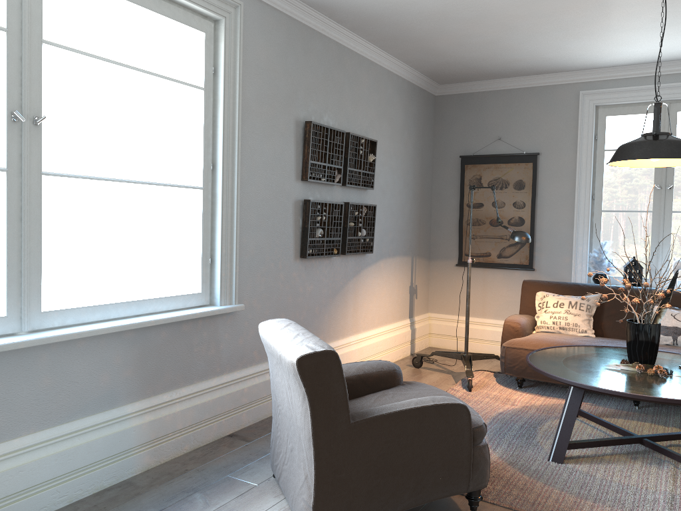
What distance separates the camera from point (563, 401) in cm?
435

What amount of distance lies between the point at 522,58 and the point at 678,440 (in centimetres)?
322

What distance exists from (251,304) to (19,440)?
5.13ft

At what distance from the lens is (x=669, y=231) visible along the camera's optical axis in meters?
5.18

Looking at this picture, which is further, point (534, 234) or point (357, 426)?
point (534, 234)

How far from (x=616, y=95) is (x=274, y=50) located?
3.28 metres

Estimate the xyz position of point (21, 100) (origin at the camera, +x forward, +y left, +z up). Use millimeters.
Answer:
(2432, 1315, 624)

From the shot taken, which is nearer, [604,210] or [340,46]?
[340,46]

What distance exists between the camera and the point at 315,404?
2.25 m

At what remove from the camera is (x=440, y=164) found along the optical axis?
6.20m

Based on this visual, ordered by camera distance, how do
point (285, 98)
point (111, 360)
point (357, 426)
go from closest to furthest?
point (357, 426), point (111, 360), point (285, 98)

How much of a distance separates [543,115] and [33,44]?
180 inches

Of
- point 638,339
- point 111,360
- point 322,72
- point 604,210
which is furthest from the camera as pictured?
point 604,210

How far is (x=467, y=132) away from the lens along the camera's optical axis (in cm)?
604

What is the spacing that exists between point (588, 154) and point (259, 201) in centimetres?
334

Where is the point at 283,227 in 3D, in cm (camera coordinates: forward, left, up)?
(399, 38, 16)

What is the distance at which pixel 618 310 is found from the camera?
4.79 m

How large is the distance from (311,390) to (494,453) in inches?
61.7

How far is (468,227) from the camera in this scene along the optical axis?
6.01m

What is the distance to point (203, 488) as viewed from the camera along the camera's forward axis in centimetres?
281

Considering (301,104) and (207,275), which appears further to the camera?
(301,104)

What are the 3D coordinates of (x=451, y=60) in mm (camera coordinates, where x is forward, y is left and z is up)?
(5183, -973, 1682)

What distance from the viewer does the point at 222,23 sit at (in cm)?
338
